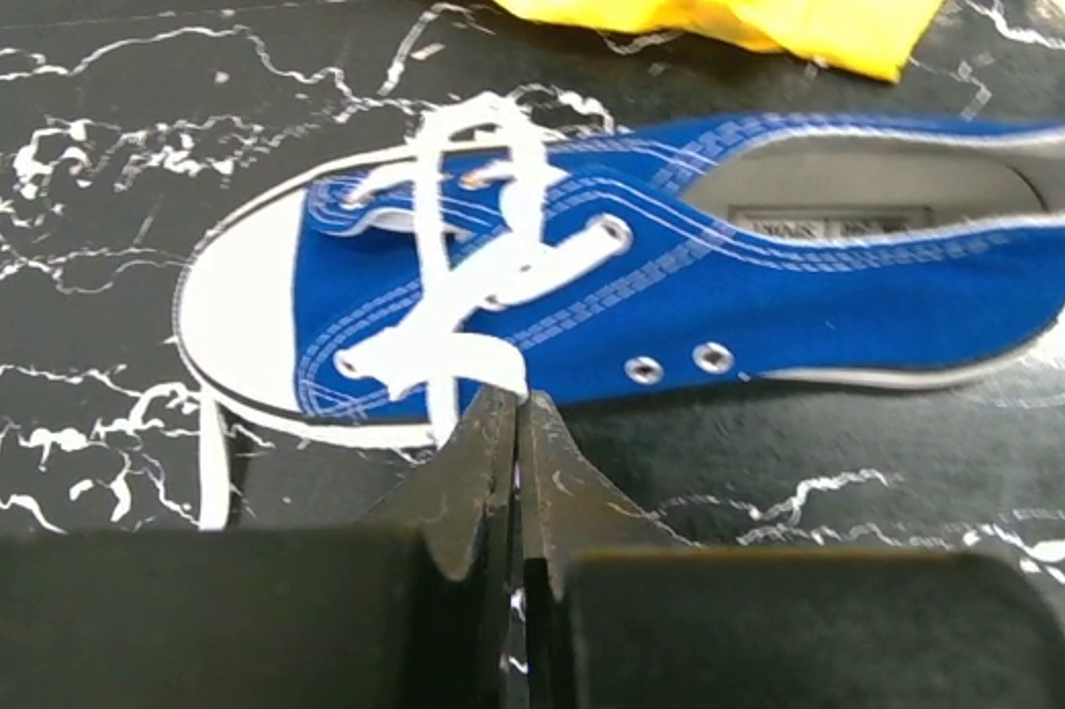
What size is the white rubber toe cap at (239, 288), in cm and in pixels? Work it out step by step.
Physical span ≈ 5.5 cm
Endpoints: (236, 397), (241, 220)
Span in the image = √((241 − 236)² + (397 − 220)²) = 177 px
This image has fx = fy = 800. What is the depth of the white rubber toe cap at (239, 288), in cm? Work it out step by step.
Depth = focal length × physical span ÷ span in the image = 800 × 5.5 ÷ 177 = 24.9 cm
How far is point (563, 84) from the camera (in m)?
0.26
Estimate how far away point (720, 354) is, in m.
0.19
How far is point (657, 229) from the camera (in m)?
0.17
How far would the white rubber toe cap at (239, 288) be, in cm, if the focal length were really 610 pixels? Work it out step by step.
Depth = focal length × physical span ÷ span in the image = 610 × 5.5 ÷ 177 = 19.0 cm
